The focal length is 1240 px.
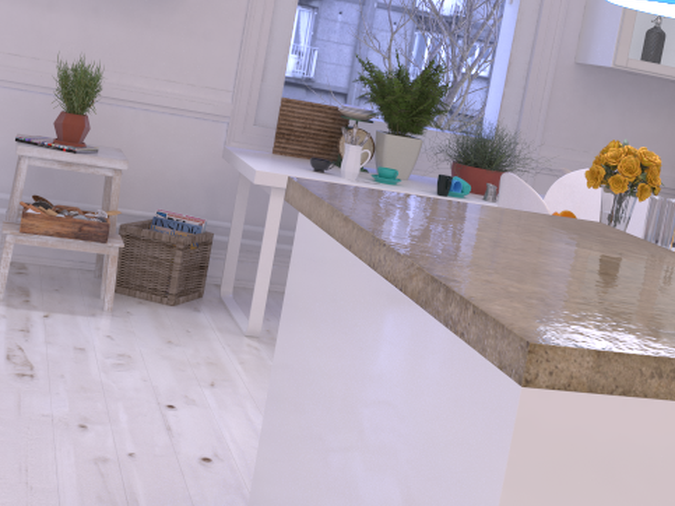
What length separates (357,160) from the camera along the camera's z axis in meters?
4.65

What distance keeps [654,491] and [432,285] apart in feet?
1.22

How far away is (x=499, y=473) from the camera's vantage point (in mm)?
1236

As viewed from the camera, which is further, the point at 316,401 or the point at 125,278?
the point at 125,278

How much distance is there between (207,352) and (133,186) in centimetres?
129

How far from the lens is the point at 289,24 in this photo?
17.7 ft

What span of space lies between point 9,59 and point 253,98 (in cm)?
100

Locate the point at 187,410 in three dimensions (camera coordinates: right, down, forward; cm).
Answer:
(-42, 45, 364)

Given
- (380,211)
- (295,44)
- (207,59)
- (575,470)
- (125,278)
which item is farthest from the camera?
(295,44)

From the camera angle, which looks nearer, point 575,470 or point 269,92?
point 575,470

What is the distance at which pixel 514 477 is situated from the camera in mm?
1228

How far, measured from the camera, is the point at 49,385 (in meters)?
3.68

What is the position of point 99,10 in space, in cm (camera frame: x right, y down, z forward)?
(-97, -100, 518)

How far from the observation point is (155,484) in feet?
9.95

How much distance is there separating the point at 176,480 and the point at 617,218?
1.59 metres

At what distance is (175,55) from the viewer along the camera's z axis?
17.3ft

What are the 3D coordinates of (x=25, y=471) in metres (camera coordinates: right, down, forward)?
(-0.71, 0.50, 2.99)

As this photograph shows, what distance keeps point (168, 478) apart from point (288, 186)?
1.07m

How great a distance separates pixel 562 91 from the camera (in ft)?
18.8

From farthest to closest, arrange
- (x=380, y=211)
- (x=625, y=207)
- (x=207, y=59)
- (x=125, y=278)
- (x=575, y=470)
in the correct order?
(x=207, y=59) → (x=125, y=278) → (x=625, y=207) → (x=380, y=211) → (x=575, y=470)

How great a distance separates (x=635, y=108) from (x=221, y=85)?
1.98m

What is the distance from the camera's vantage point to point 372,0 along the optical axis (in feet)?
29.0
